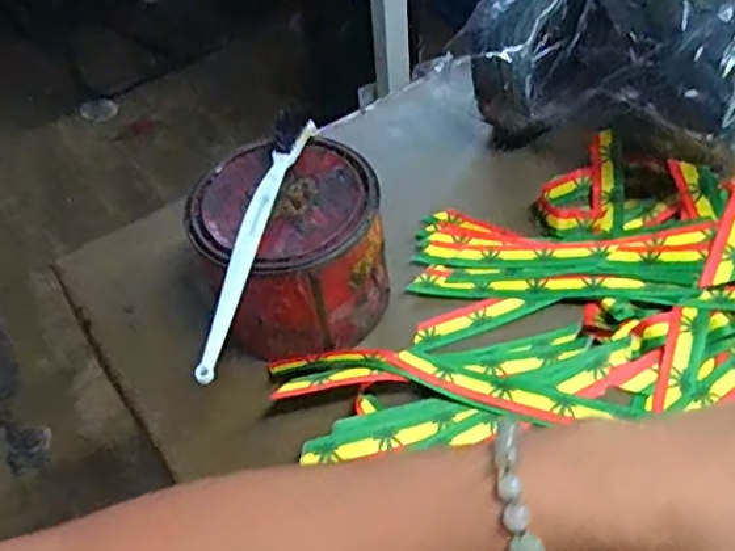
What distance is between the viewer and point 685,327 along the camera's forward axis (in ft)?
1.354

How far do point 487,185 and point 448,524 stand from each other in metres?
0.335

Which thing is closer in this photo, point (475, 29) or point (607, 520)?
point (607, 520)

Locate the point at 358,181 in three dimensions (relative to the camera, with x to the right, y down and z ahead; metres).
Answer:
(-0.005, -0.051, 0.404)

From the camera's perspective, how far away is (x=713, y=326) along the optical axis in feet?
1.353

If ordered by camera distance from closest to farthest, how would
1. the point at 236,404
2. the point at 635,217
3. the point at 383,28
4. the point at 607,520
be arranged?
the point at 607,520, the point at 236,404, the point at 635,217, the point at 383,28

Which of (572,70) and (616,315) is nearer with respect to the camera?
(616,315)

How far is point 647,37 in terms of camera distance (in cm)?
44.8

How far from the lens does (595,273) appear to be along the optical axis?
44.5cm

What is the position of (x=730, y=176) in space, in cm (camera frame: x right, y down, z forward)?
(21.8, -5.9, 44.3)

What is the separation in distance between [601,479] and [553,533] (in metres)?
0.023

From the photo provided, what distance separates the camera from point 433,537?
0.808 feet

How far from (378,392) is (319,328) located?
0.049m

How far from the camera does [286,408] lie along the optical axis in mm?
409

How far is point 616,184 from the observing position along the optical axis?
0.486 meters

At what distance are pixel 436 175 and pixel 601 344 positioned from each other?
0.192 metres

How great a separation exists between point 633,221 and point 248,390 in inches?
10.43

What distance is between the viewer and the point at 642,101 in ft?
1.452

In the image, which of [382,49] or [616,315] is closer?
[616,315]

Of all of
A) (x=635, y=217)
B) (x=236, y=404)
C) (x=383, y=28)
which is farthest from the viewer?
(x=383, y=28)

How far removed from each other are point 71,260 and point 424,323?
0.258 m

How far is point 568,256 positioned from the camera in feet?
1.500

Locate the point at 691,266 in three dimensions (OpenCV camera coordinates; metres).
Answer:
(0.188, -0.005, 0.428)
